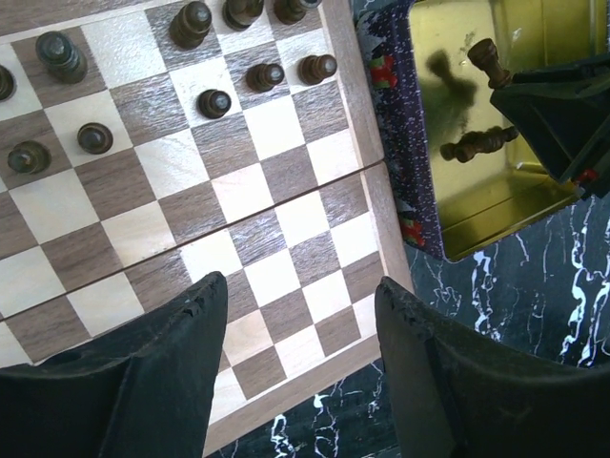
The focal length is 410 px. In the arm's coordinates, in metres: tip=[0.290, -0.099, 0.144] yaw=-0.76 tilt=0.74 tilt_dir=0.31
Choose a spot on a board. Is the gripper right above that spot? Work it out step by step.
Board: at (224, 205)
Where the gripper would land: (229, 223)
Gap right in the image ≈ -0.002 m
Gap up in the image ≈ 0.011 m
Image right, in the arm's axes = (cos(yaw), sin(yaw)) = (cos(-0.76), sin(-0.76)) = (0.725, -0.689)
Image up, in the arm's axes = (-sin(yaw), cos(yaw)) = (0.689, 0.725)
Move = gap right × image right + gap up × image up = -0.002 × (0.725, -0.689) + 0.011 × (0.689, 0.725) = (0.006, 0.009) m
Target = tip + move = (0.290, -0.099) + (0.006, 0.009) = (0.296, -0.090) m
Length of the move = √(0.006² + 0.009²) = 0.011 m
Lined up (within 0.02 m)? 0.011 < 0.02, so yes
